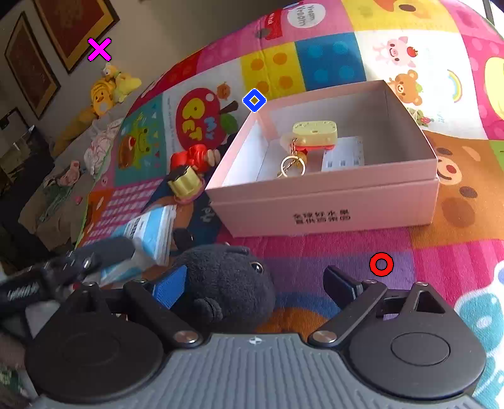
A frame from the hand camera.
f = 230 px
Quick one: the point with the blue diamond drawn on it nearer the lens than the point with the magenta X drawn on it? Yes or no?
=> yes
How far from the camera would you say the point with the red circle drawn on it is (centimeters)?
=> ~16.3 cm
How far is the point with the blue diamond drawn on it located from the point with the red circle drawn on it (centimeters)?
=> ~32.1 cm
